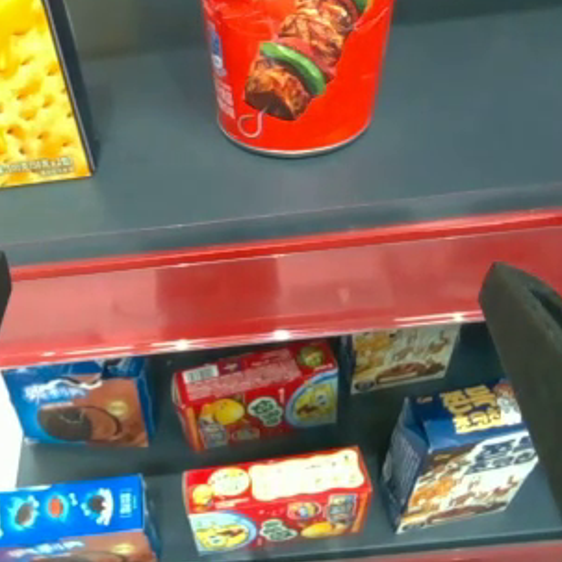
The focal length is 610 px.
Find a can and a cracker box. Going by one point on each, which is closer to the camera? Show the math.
Can: pixel (297, 25), depth ≈ 20.4 cm
Cracker box: pixel (268, 501), depth ≈ 47.0 cm
Depths: 20.4 < 47.0
Closer to the camera: can
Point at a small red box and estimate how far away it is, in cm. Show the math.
Pixel: (260, 395)
Edges: (178, 413), (335, 377)
Span in pixels = √((335 − 178)² + (413 − 377)²) = 161 px
True span ≈ 14.2 cm
Depth = focal length × true span ÷ span in pixels = 610 × 14.2 ÷ 161 = 53.8 cm
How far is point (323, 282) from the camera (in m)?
0.228
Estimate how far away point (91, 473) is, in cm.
57.2
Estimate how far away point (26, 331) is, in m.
0.235
